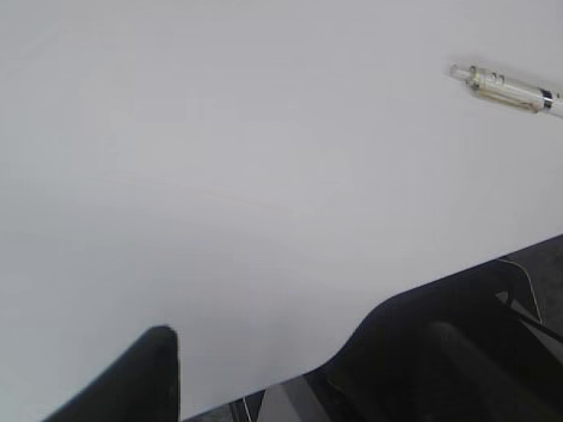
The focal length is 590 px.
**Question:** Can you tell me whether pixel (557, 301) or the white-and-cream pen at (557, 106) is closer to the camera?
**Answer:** The white-and-cream pen at (557, 106)

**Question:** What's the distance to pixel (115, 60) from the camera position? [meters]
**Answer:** 0.317 meters

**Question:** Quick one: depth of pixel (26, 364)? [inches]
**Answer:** 12.3 inches

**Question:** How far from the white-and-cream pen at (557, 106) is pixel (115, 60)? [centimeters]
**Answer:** 25.6 centimeters

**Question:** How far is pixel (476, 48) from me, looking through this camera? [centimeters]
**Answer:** 35.0 centimeters

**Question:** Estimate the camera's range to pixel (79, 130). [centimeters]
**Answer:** 31.5 centimeters

